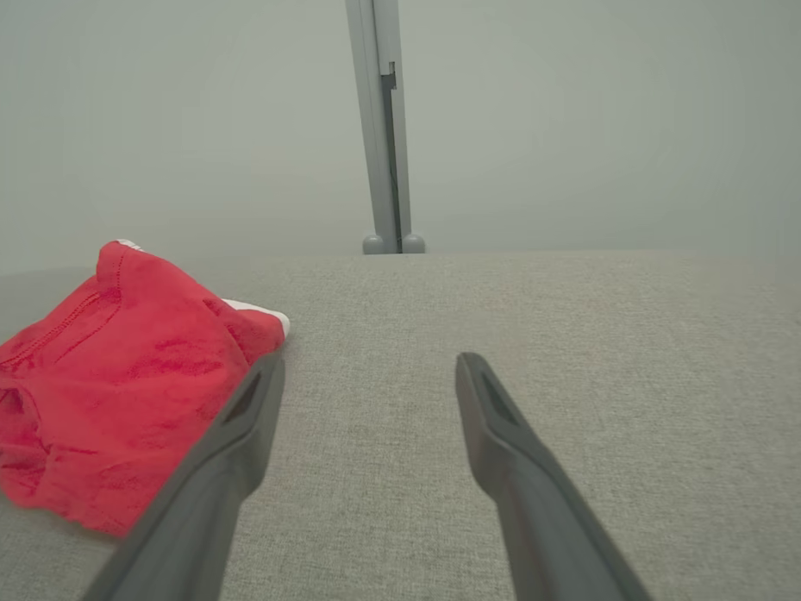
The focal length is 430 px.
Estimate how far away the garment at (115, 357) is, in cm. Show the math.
True span ≈ 14.4 cm
Endpoints: (5, 493), (184, 274)
Apparent span = sqrt((184 - 5)^2 + (493 - 274)^2) = 283 px
Distance from the camera = focal length * true span / apparent span = 430 * 14.4 / 283 = 21.9 cm
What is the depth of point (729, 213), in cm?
62.1
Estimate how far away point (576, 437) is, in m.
0.221
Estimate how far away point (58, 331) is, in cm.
27.2
